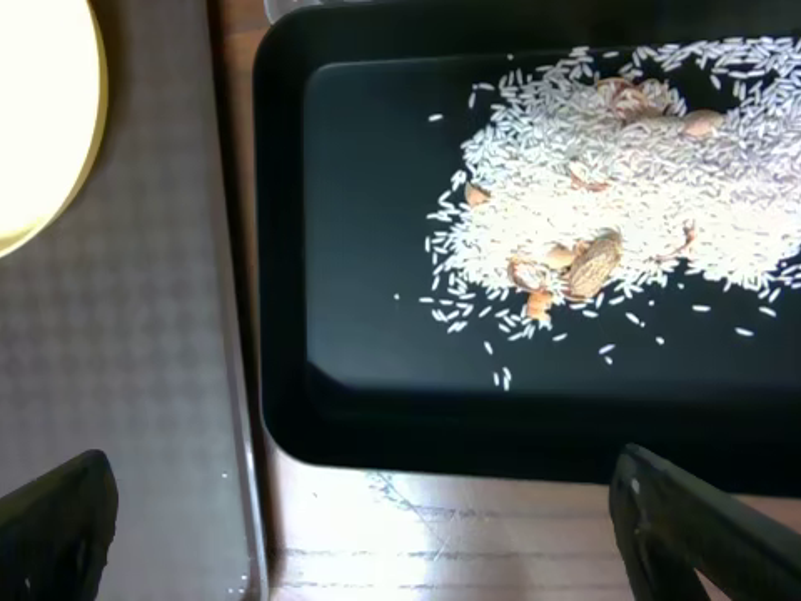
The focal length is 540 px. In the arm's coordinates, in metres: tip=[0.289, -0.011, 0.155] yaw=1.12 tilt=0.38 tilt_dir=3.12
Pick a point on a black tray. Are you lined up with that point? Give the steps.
Black tray: at (760, 414)
Going straight down, the gripper lands at: (410, 342)
Offset right in the image ≈ 0.152 m
Offset up in the image ≈ -0.027 m
Image right, in the arm's axes = (cos(yaw), sin(yaw)) = (cos(1.12), sin(1.12)) = (0.436, 0.900)
Image up, in the arm's axes = (-sin(yaw), cos(yaw)) = (-0.900, 0.436)
Move = offset right × image right + offset up × image up = 0.152 × (0.436, 0.900) + (-0.027) × (-0.900, 0.436) = (0.091, 0.125) m
New position = tip + move = (0.289, -0.011) + (0.091, 0.125) = (0.380, 0.114) m
Length of the move = √(0.091² + 0.125²) = 0.155 m
Lined up (within 0.02 m)? 0.155 ≥ 0.02, so no
